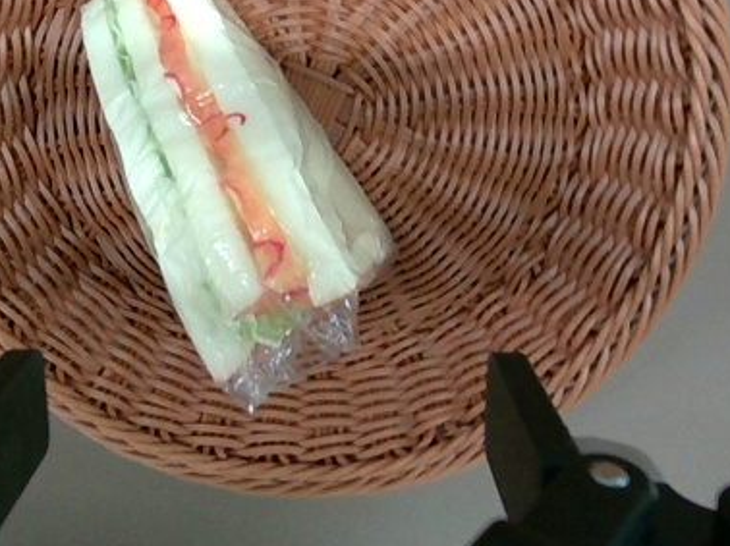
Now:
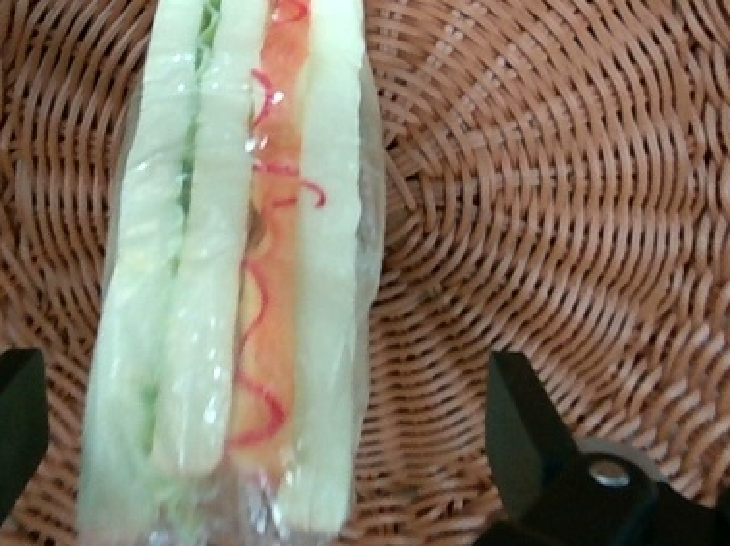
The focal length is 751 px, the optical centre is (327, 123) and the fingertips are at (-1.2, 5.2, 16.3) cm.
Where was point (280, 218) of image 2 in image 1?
[223, 144]
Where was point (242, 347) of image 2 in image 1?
[246, 229]
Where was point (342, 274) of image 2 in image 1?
[277, 151]
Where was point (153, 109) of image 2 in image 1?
[123, 133]
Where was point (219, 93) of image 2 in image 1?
[152, 100]
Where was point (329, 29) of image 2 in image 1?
[191, 19]
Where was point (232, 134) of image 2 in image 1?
[173, 117]
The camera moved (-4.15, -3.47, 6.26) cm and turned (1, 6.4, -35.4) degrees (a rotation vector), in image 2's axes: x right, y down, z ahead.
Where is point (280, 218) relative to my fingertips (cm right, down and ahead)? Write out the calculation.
In image 1: (223, 144)
Lens distortion: small
With the camera's turn undone = (223, 144) rotated by (-1, -6.4, 35.4) degrees = (144, 66)
Parallax in y = 66 - 218 = -152 px
Pixels from centre = 66 - 123 = -57 px
Depth = (focal length * move down - pixels from centre * move ahead) / parallax = (751 * (-3.47) - (-57) * 6.26) / (-152) = (-2605.97 - (-356.82)) / (-152) = -2249.15 / (-152) = 14.8 cm
Right of the camera = (x - centre x) * depth / focal length = (280 - 327) * 14.8 / 751 = -0.9 cm
Down from the camera = (y - centre y) * depth / focal length = (218 - 123) * 14.8 / 751 = 1.9 cm
Offset = (right, down, depth) - fingertips = (-0.9, 1.9, 14.8) - (-1.2, 5.2, 16.3) = (0.3, -3.3, -1.5) cm
Would the fingertips close on that exact spot? no
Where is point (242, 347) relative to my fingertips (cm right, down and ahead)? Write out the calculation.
In image 1: (246, 229)
Lens distortion: small
With the camera's turn undone = (246, 229) rotated by (-1, -6.4, 35.4) degrees = (113, 150)
Parallax in y = 150 - 347 = -197 px
Pixels from centre = 150 - 123 = 27 px
Depth = (focal length * move down - pixels from centre * move ahead) / parallax = (751 * (-3.47) - 27 * 6.26) / (-197) = (-2605.97 - 169.02) / (-197) = -2774.99 / (-197) = 14.1 cm
Right of the camera = (x - centre x) * depth / focal length = (242 - 327) * 14.1 / 751 = -1.6 cm
Down from the camera = (y - centre y) * depth / focal length = (347 - 123) * 14.1 / 751 = 4.2 cm
Offset = (right, down, depth) - fingertips = (-1.6, 4.2, 14.1) - (-1.2, 5.2, 16.3) = (-0.4, -1.0, -2.2) cm
Would the fingertips close on that exact spot? maybe
